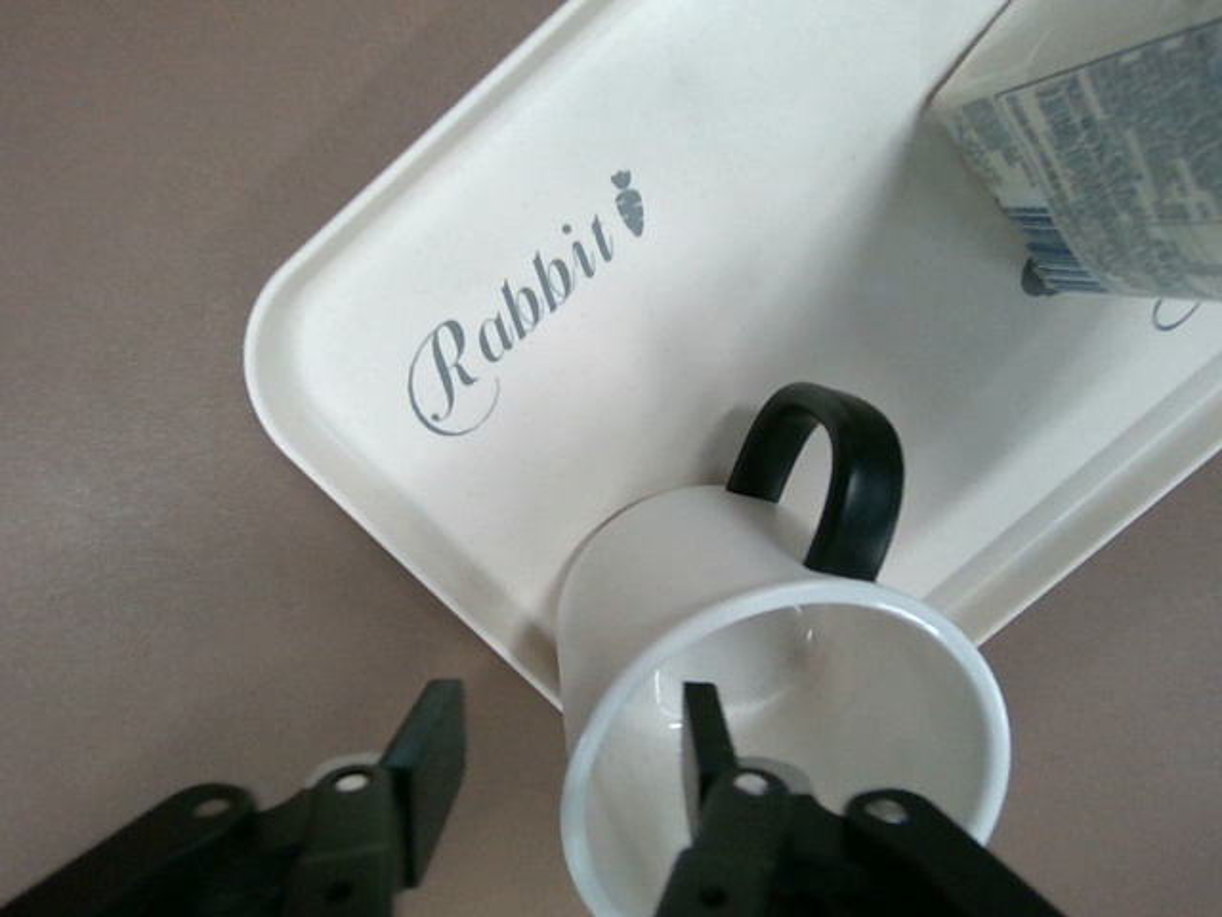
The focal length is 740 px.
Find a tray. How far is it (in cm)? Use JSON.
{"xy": [697, 205], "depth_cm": 20.2}
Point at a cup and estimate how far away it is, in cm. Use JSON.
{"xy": [854, 692], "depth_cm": 21.2}
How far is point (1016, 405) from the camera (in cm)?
22.9
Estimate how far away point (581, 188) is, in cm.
19.7
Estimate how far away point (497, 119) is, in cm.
19.0
